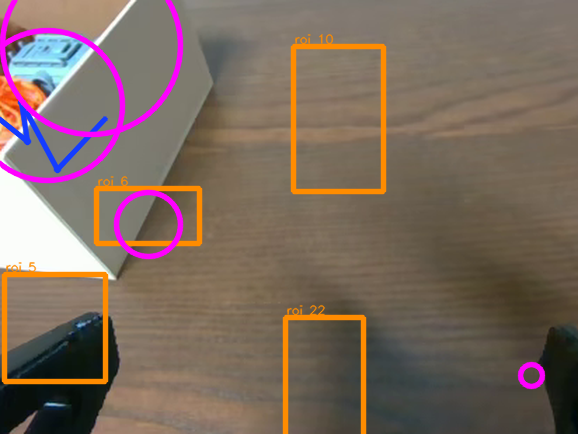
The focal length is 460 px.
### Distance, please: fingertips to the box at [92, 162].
~19.3 cm.

